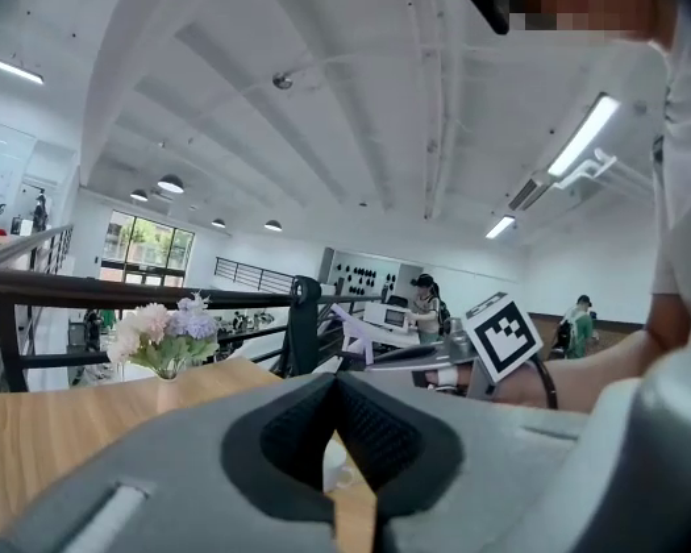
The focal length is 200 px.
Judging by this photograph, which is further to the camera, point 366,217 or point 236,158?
point 366,217

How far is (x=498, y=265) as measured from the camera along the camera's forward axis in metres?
4.84

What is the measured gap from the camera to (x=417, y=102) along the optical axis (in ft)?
6.87

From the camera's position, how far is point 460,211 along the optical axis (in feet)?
15.00

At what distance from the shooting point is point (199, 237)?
6.60 m

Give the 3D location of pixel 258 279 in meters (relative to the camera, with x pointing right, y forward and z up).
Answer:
(-3.068, 6.651, -0.113)

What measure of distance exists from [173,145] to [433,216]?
7050mm

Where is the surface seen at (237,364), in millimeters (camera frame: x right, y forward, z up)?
(-454, 733, -372)

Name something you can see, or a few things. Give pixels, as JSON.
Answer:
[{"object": "small white cup", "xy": [338, 468]}]

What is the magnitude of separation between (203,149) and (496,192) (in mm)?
6620

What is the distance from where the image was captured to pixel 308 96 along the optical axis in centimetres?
241.6

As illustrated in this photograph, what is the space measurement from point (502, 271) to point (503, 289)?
47.7 centimetres

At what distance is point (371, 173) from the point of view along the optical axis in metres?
4.03

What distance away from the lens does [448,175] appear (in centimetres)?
338.6

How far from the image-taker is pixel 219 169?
4.67 m

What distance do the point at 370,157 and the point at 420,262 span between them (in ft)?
10.32

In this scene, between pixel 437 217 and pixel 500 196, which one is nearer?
pixel 500 196
